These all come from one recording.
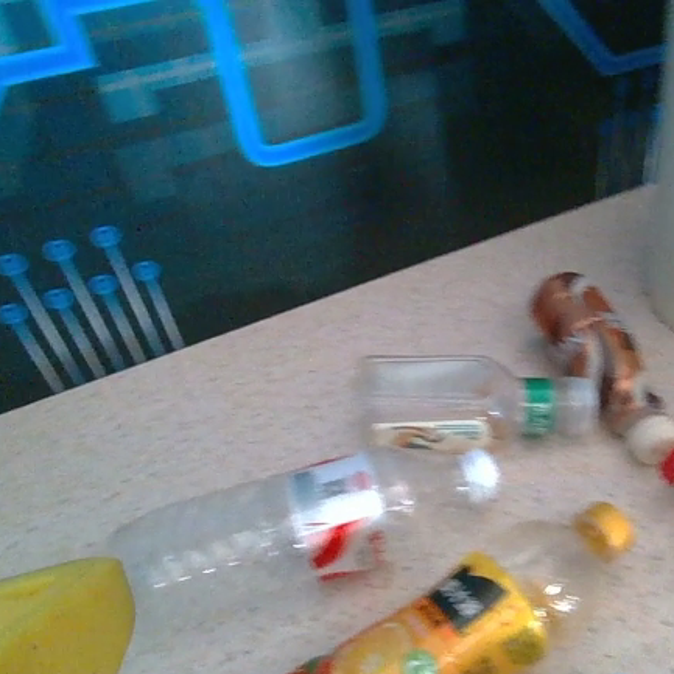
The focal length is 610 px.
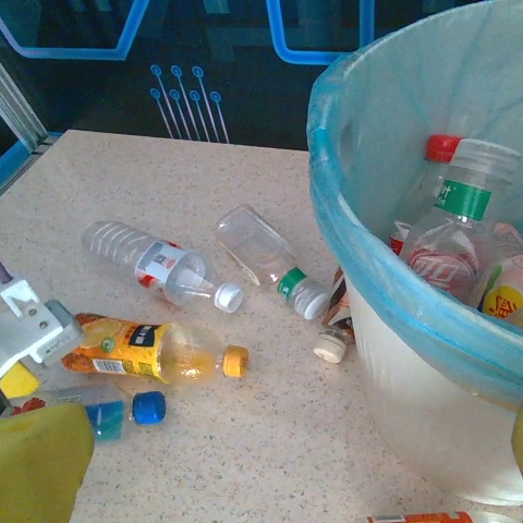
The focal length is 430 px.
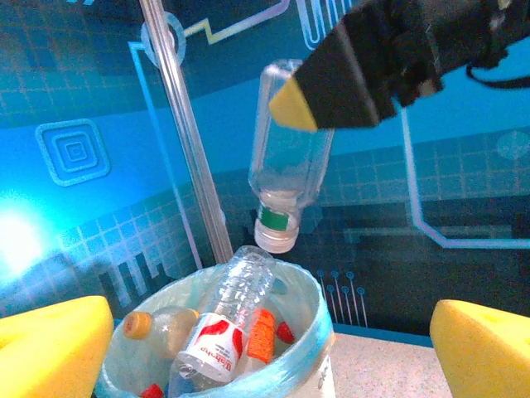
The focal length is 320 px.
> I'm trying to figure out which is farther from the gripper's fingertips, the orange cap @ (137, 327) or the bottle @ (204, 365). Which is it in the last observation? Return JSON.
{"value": "orange cap"}
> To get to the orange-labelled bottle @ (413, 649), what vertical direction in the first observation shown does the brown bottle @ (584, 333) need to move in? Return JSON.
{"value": "down"}
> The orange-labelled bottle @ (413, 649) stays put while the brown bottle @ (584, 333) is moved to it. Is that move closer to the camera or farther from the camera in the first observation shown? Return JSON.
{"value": "closer"}
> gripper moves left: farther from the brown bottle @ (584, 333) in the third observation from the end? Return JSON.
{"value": true}
